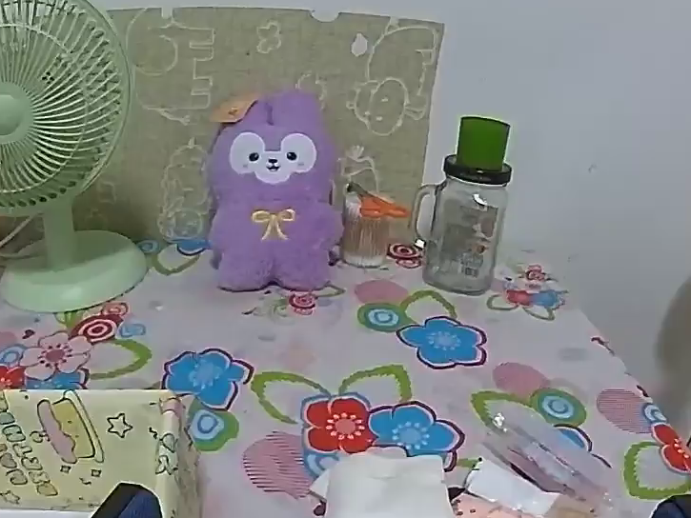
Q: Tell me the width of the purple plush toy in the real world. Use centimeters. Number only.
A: 12
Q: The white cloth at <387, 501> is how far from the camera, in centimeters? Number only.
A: 32
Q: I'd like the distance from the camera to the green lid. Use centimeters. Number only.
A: 57
